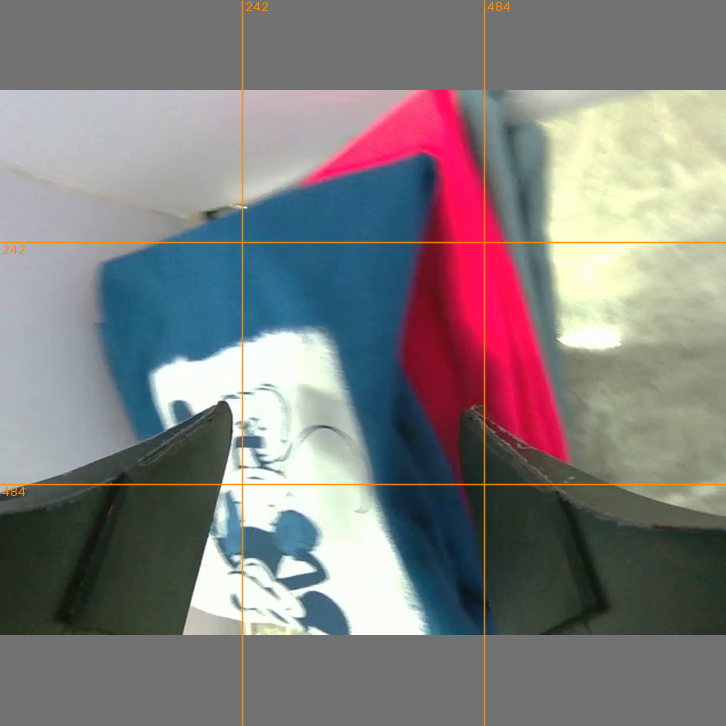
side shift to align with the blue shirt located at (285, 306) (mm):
26 to the left
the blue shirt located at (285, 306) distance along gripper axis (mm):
51
